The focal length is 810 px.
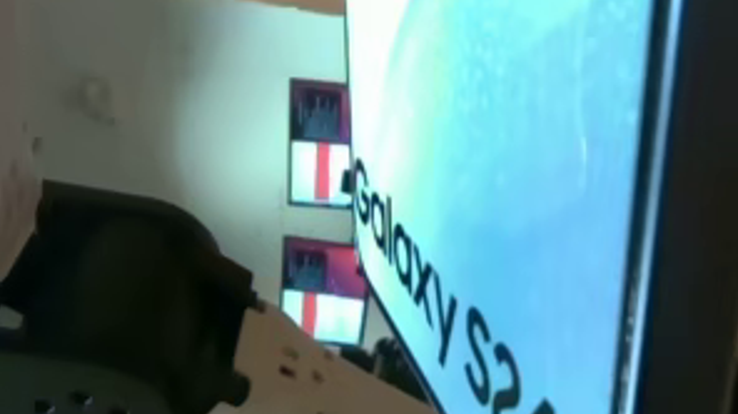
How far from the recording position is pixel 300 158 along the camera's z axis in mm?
2854

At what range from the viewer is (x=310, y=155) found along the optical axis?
2.846m

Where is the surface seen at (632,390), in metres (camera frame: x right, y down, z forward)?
(0.016, 0.011, 0.048)

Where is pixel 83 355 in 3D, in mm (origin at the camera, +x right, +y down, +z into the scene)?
(-89, 48, 275)

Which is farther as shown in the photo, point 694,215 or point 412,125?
point 412,125

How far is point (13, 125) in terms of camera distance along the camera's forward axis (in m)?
0.270

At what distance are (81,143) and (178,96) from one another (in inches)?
19.73

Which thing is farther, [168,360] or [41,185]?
[41,185]

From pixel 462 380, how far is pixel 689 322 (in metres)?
0.037

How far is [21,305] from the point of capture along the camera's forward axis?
0.285m

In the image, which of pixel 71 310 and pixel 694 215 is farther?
pixel 71 310

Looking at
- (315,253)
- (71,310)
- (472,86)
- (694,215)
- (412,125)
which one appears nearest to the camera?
(694,215)

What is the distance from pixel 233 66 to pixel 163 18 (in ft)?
1.132

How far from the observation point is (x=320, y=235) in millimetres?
2990

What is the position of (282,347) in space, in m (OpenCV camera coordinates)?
(-0.033, 0.056, 0.331)

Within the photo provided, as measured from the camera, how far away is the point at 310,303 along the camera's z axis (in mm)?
2954

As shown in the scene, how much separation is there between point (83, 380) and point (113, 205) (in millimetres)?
73

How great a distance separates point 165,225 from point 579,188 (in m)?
0.289

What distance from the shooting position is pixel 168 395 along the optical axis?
11.05 inches

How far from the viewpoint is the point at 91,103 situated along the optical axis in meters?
3.828

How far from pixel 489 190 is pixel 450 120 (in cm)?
1.2

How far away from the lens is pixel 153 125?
3.815m

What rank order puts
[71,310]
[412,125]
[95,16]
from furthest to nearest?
[95,16]
[71,310]
[412,125]
